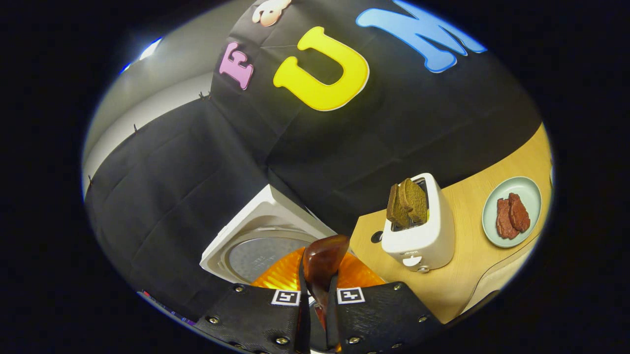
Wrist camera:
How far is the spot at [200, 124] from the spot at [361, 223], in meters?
~1.140 meters.

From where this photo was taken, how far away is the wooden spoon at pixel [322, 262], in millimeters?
~85 millimeters.

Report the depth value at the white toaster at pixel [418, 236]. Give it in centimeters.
~20.9 centimeters.

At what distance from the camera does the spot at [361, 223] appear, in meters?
~0.628 meters.

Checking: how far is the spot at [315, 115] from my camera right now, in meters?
~0.490 meters.

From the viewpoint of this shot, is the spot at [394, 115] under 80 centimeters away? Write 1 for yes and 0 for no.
1

